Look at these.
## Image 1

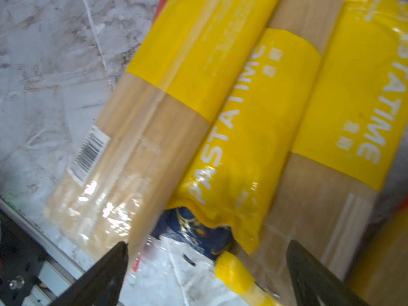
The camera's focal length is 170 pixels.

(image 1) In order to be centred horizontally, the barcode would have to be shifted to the right.
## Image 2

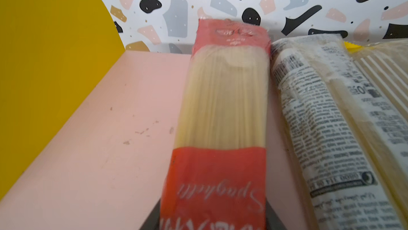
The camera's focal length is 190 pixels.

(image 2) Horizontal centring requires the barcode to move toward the left.
